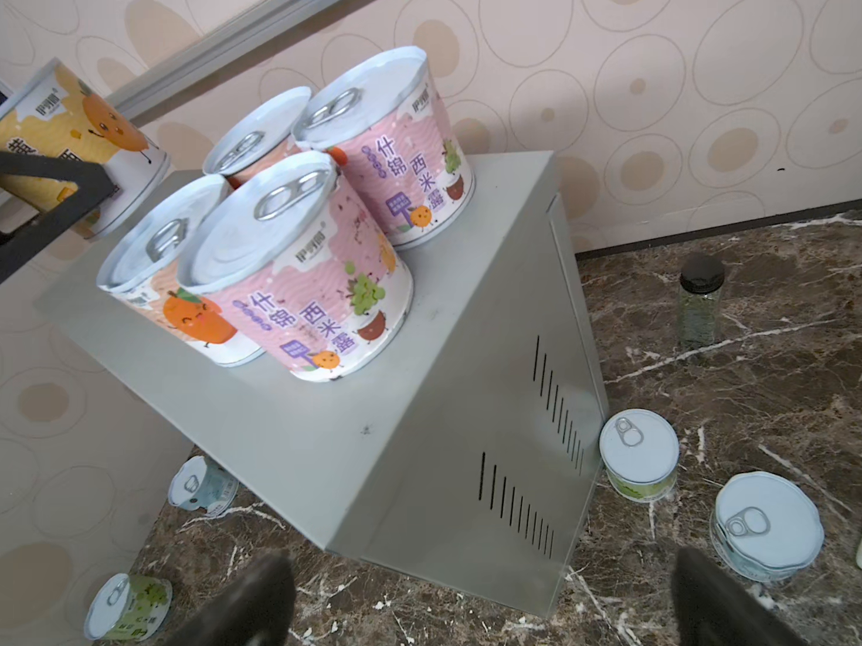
Please report the distance between the fingertips and the orange-cartoon can seen at (54, 121).
a) 636 mm b) 208 mm c) 302 mm d) 438 mm
c)

